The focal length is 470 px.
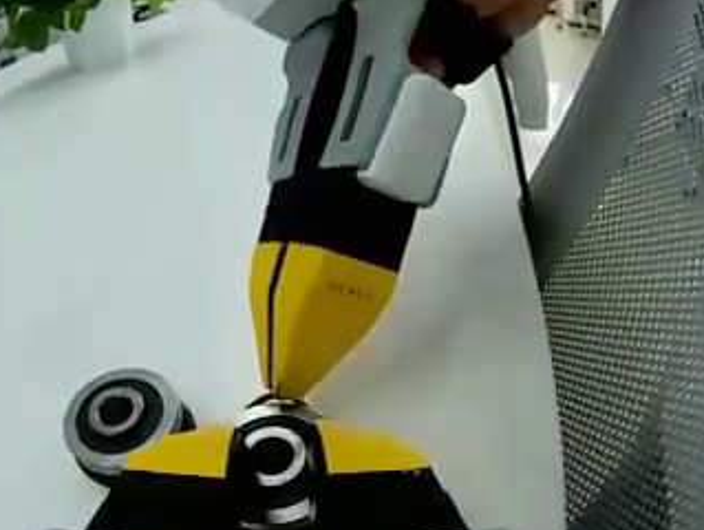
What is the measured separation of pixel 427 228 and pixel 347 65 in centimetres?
11.1

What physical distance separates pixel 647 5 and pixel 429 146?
17.3 cm

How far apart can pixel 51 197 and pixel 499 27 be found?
31.9cm

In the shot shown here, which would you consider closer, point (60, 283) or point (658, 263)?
point (658, 263)

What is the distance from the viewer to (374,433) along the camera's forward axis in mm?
106

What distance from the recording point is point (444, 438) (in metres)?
0.146

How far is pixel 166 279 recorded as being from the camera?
0.217 meters

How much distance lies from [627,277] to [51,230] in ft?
1.073

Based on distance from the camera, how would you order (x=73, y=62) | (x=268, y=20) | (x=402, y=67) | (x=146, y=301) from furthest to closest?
(x=73, y=62) → (x=146, y=301) → (x=268, y=20) → (x=402, y=67)

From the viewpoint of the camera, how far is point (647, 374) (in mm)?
150

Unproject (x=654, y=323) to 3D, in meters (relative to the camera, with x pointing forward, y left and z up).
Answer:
(0.157, -0.121, -0.026)

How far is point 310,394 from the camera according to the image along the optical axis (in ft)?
0.537

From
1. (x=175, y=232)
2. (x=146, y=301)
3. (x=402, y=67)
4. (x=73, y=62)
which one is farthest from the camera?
(x=73, y=62)

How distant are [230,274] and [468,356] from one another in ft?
0.382

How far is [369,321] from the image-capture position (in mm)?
130

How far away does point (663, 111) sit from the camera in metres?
0.173

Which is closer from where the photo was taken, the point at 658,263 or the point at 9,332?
the point at 658,263

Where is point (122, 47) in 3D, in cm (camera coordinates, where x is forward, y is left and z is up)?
(67.3, 39.3, 37.2)

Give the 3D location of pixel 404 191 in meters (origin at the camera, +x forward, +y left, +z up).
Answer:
(0.117, -0.014, 0.019)

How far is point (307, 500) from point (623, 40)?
0.804 feet

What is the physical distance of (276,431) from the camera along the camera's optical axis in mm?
128

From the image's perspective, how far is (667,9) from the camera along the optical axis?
163 millimetres

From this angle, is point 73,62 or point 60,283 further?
point 73,62
